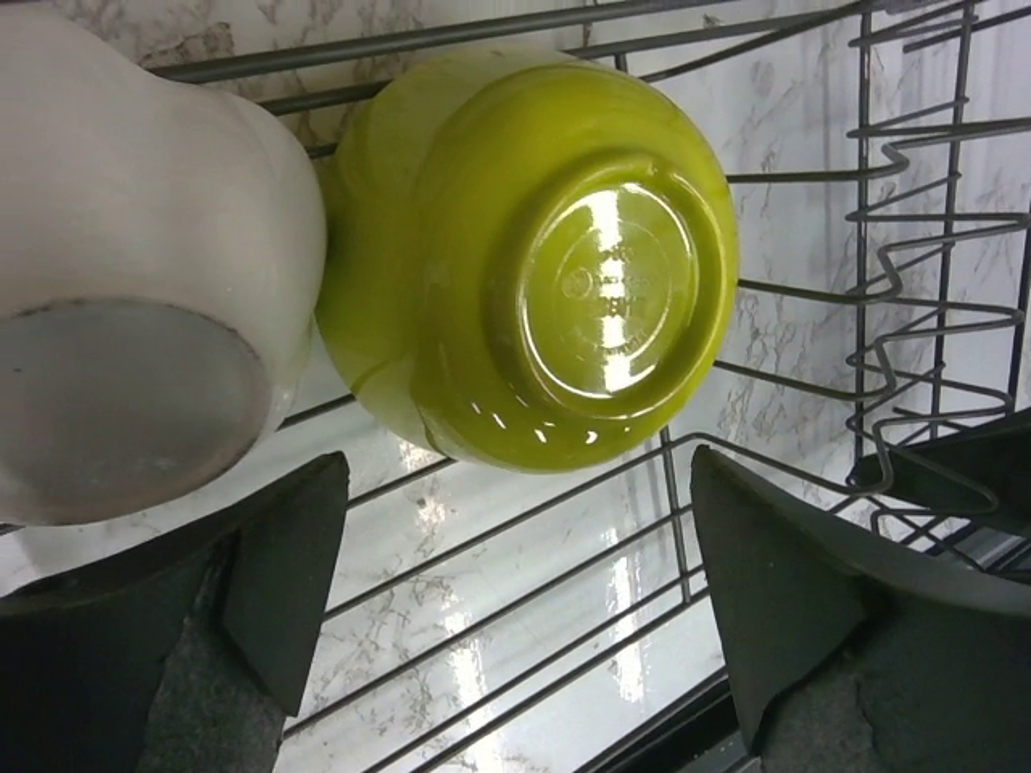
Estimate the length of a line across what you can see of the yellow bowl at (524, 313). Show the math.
Physical size ≈ 8.9 cm
Opposite edges: (520, 469), (536, 48)
Apparent size = √((536 - 520)² + (469 - 48)²) = 421 px
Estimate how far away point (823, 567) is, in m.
0.083
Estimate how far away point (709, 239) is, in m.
0.138
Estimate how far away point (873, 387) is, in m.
0.320
